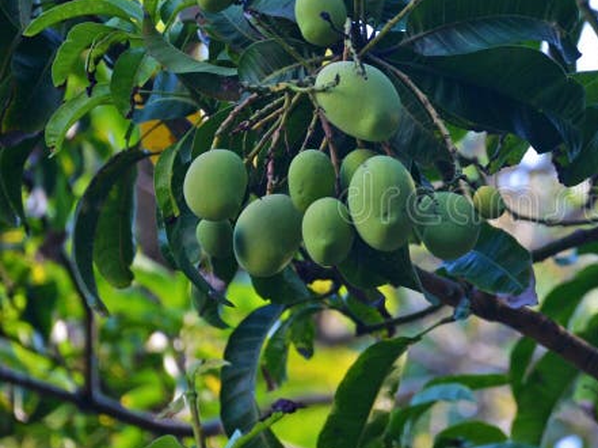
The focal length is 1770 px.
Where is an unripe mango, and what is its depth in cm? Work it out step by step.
Position in the image: (381, 202)
Opposite edges: (379, 156), (384, 250)
Apparent size = √((384 − 379)² + (250 − 156)²) = 94 px
Real size ≈ 7.2 cm
Distance = focal length × real size ÷ apparent size = 1770 × 7.2 ÷ 94 = 135.6 cm
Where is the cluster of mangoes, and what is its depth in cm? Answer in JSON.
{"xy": [313, 171], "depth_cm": 140.8}
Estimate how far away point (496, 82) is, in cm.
153.5
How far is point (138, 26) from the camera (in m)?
1.60
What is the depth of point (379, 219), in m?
1.36
